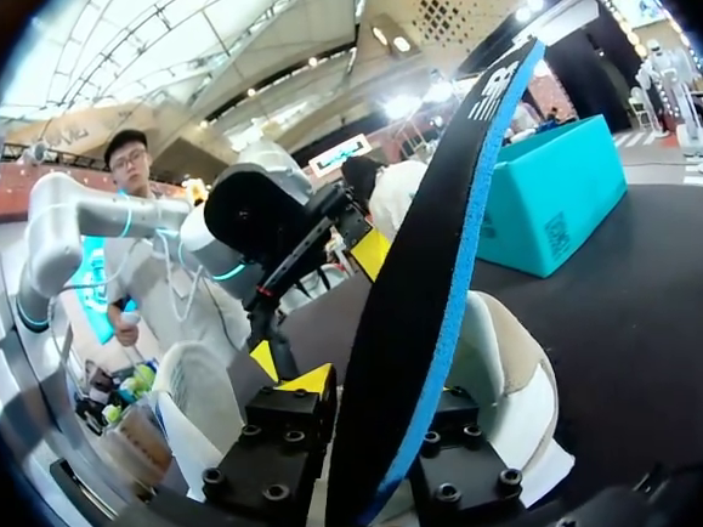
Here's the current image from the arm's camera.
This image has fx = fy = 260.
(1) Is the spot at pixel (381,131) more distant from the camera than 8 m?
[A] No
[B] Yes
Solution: [A]
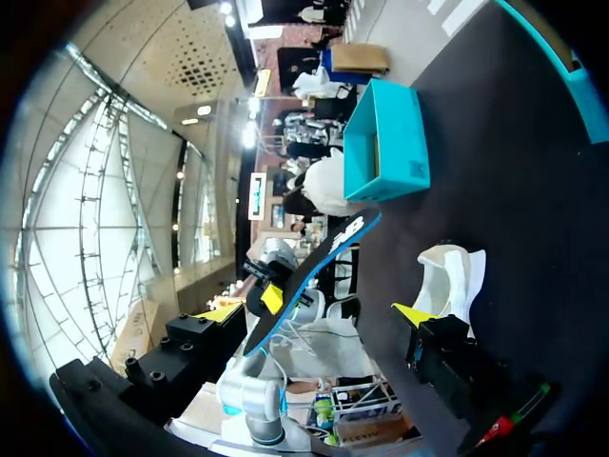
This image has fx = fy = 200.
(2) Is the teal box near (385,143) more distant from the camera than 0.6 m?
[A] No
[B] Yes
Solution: [A]
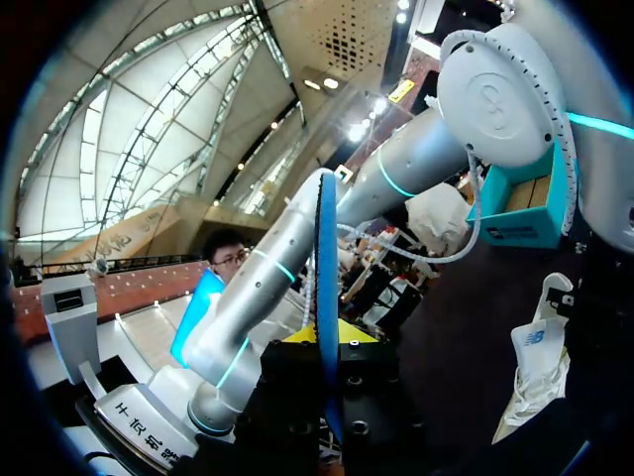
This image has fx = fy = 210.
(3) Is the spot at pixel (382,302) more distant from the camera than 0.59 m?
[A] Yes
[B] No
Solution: [A]
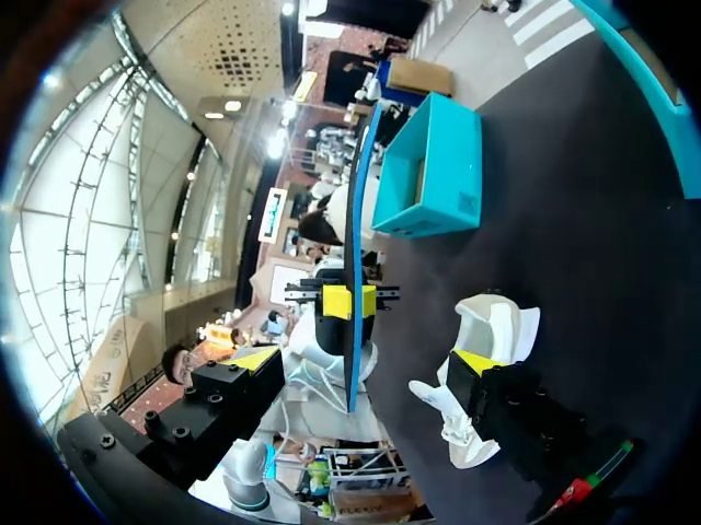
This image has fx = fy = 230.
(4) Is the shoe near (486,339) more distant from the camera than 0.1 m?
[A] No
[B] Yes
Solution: [B]
